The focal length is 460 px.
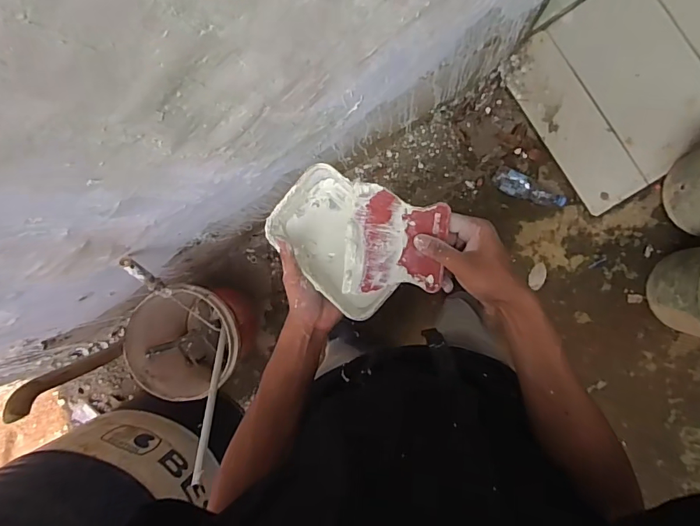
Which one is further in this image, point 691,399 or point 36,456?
point 691,399

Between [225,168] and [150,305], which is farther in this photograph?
[150,305]

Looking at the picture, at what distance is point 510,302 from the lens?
1.519 ft

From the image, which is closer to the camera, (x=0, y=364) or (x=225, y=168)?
(x=225, y=168)

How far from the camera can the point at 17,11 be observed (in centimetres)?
41.4

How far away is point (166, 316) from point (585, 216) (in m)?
1.422

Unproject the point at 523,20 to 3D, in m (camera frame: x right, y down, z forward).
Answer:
(0.470, -0.655, 1.237)

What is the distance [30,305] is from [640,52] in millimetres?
1910

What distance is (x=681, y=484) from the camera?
155.4 cm

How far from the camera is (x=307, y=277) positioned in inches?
21.90

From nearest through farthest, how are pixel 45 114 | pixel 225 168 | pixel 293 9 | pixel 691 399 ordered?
pixel 45 114
pixel 293 9
pixel 225 168
pixel 691 399

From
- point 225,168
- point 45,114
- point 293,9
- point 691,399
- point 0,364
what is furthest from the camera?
point 691,399

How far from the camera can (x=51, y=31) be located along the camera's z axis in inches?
17.68

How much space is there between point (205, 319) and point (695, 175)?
156.2 cm

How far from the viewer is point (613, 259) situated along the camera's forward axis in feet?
5.100

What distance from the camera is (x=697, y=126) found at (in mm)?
1486

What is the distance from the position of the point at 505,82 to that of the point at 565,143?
28.7 cm

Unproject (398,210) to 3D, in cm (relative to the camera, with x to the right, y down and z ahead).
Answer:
(5.2, -5.7, 49.8)

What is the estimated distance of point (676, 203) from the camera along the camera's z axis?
1442mm

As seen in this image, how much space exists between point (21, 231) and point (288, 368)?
1.754ft

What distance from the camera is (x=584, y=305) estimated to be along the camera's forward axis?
1.566 m

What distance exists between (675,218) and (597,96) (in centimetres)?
47.3

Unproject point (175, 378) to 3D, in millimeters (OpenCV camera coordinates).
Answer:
(-549, 362, 1441)
